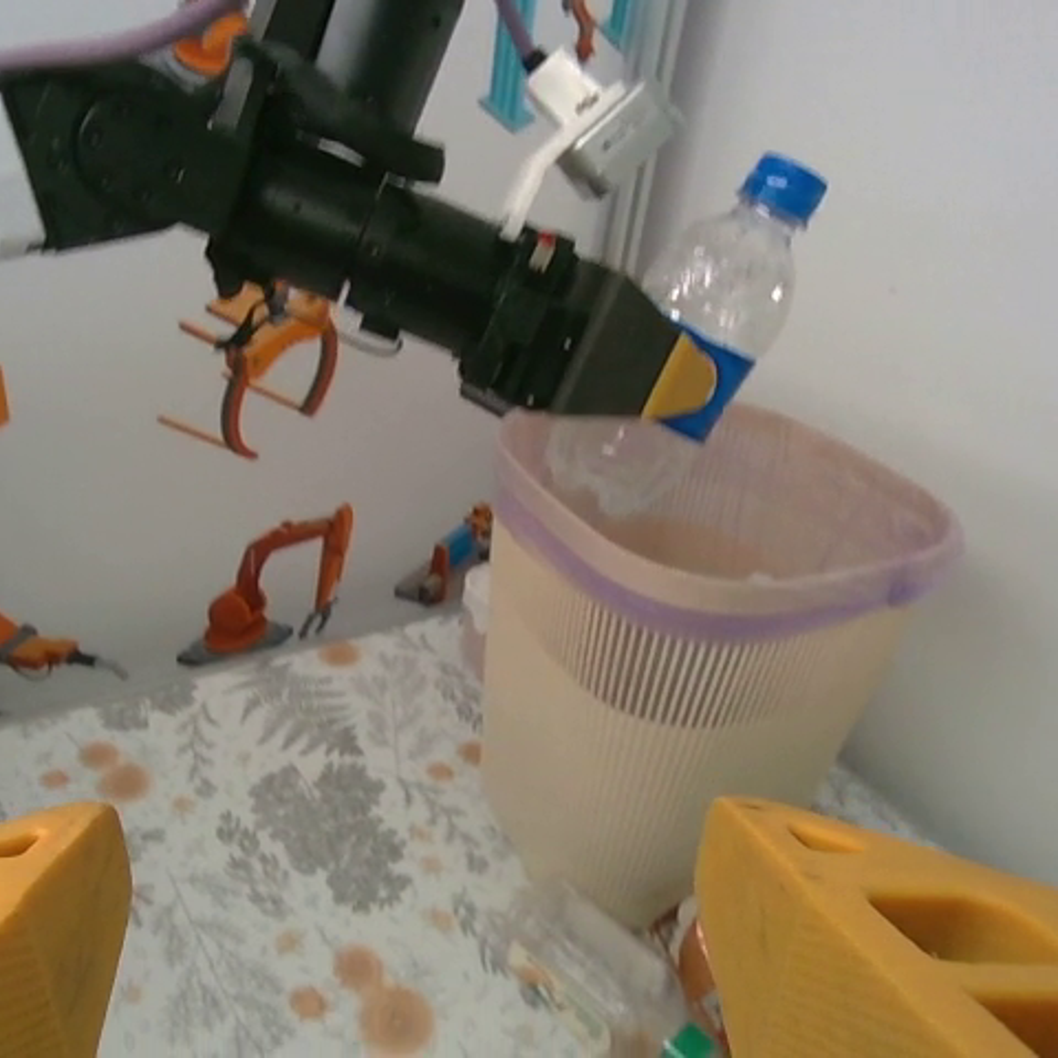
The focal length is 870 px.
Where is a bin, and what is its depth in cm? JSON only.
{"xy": [693, 651], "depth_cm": 45.6}
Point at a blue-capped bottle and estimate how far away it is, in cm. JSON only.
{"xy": [721, 281], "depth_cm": 35.0}
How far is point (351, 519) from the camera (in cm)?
90.1
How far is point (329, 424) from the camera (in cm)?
83.6
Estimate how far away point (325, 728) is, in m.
0.754
